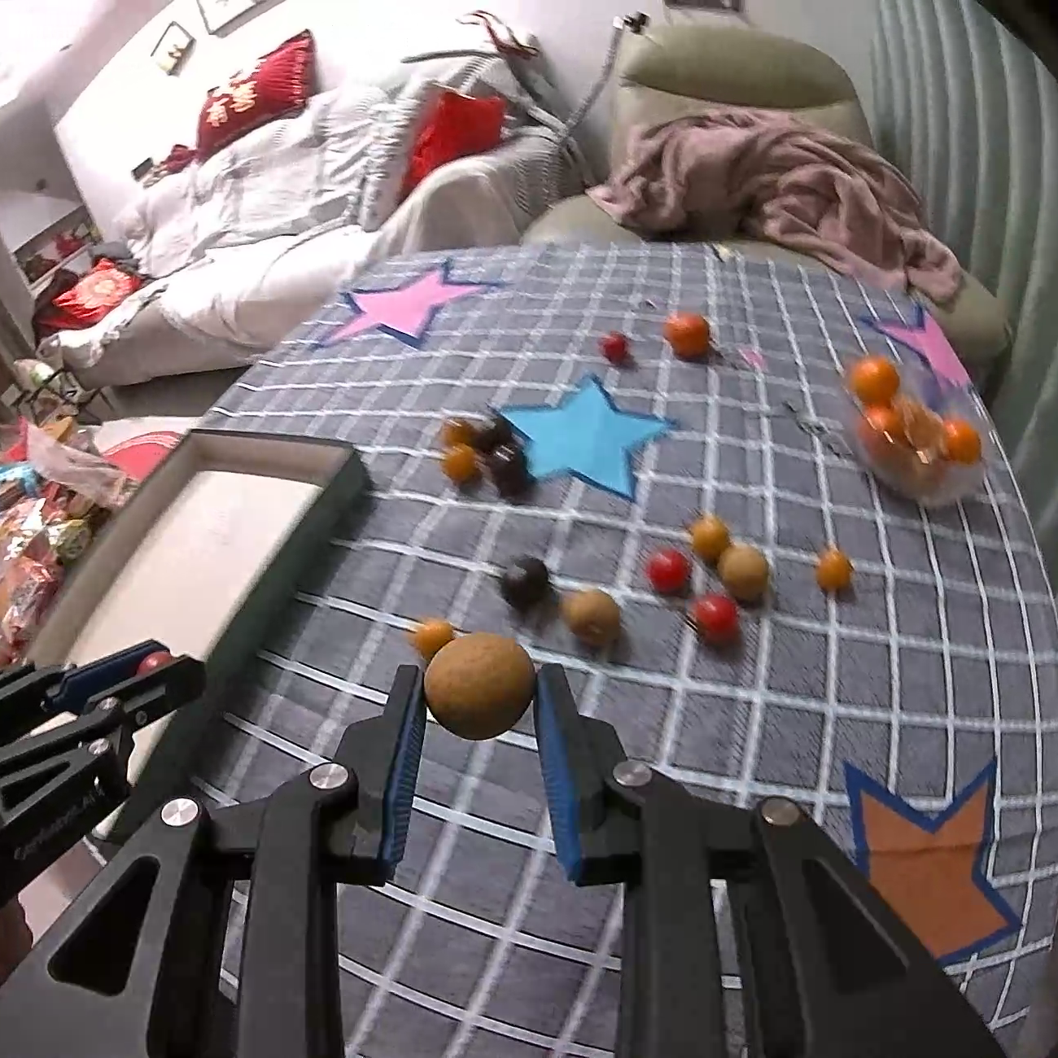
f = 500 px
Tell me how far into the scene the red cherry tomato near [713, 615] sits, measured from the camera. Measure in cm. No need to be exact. 21 centimetres
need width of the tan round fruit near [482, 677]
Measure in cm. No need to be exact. 3 centimetres
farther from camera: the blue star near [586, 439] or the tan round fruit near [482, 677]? the blue star
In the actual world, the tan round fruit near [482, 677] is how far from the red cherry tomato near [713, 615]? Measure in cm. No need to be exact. 14 centimetres
